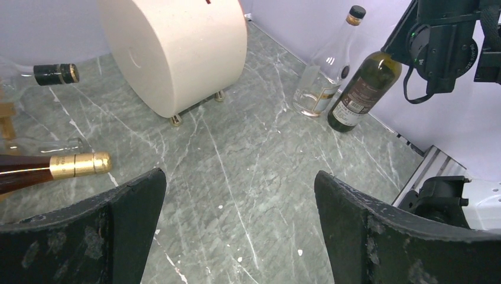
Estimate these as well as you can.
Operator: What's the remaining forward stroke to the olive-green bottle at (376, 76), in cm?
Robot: Approx. 32.8 cm.
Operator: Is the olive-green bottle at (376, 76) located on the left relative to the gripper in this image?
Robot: No.
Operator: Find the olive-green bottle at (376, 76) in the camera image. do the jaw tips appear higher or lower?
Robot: Lower.
